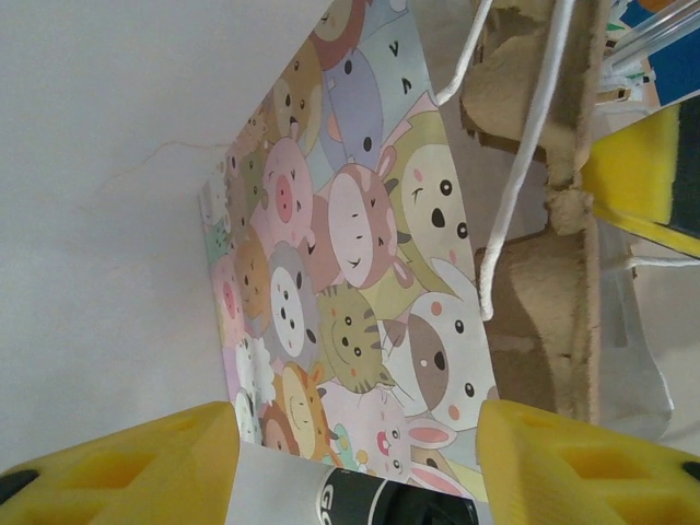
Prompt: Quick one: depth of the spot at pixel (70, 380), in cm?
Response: Close to 29.3 cm.

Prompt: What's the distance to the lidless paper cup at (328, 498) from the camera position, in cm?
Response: 34.2 cm from the camera.

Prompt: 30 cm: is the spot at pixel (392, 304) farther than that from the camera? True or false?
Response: false

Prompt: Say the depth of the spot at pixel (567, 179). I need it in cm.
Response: It's roughly 13.2 cm from the lens.

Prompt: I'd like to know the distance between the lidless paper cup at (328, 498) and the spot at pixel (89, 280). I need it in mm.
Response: Around 249 mm, point to point.

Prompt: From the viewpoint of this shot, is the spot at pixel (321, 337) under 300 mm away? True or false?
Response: true

